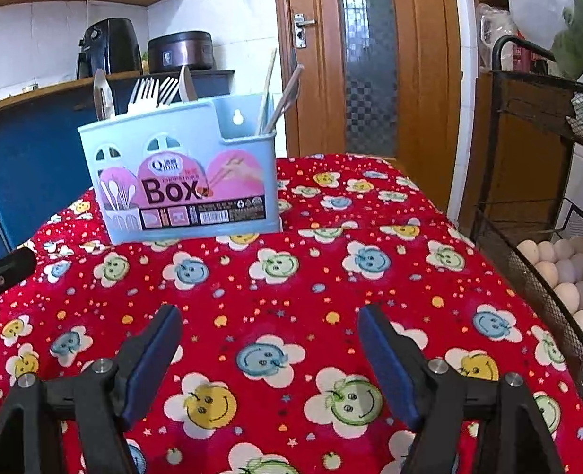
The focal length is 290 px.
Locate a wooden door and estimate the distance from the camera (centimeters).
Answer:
(367, 30), 105.8 centimeters

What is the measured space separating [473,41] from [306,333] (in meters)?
1.449

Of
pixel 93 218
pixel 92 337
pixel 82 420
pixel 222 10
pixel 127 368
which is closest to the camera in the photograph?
pixel 82 420

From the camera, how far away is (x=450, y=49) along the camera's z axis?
38.60 inches

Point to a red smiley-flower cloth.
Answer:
[315,282]

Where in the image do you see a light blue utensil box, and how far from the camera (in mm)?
(187, 178), 235 mm

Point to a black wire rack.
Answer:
[552,262]

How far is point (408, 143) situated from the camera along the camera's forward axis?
1.278 meters

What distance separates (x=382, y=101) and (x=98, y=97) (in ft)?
4.171

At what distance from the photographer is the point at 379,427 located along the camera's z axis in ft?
0.372

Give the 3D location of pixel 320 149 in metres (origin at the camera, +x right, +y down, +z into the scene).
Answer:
(0.152, -0.442, 1.419)

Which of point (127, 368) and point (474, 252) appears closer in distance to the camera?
point (127, 368)

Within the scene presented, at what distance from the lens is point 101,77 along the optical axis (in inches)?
9.40

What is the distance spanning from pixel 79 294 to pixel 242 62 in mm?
1419

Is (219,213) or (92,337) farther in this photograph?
(219,213)

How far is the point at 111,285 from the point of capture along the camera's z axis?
0.210 metres

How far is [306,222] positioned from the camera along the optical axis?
1.037 feet

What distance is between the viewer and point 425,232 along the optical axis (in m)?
0.253

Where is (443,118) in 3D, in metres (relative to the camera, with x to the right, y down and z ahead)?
(0.732, -0.555, 1.160)

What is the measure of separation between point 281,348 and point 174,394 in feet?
0.223

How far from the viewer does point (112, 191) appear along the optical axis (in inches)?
9.36
